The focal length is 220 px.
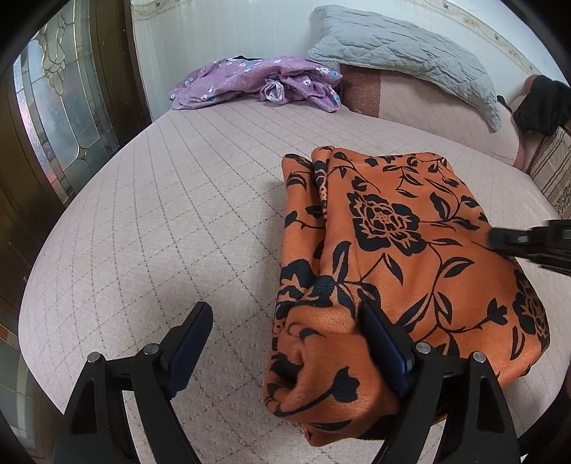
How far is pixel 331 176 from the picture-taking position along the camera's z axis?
16.9 centimetres

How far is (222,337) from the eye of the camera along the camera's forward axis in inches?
5.45

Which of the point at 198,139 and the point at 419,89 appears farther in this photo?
the point at 419,89

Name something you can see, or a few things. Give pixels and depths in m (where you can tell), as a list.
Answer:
- pinkish quilted bed [178,214]: 0.218 m
- crumpled purple flowered garment [257,82]: 0.409 m
- grey pillow [410,54]

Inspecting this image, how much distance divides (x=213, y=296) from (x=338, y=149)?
7.07 inches

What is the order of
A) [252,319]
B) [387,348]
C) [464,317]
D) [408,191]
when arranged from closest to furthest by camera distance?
[387,348] < [464,317] < [252,319] < [408,191]

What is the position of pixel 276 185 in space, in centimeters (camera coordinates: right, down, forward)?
(-0.9, -6.9, 24.9)

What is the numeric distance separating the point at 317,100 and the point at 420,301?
469 millimetres

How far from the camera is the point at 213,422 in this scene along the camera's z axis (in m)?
0.099

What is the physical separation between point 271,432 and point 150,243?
0.197 m

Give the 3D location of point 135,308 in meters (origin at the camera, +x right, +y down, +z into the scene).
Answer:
(-0.126, 0.053, 0.147)

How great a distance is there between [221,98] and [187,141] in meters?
0.203

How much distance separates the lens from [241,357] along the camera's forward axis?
13.0 centimetres

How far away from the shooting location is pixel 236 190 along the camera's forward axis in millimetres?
243

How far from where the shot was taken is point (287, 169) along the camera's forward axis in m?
0.188

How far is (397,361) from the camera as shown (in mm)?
64

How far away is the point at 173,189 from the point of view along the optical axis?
0.816 feet
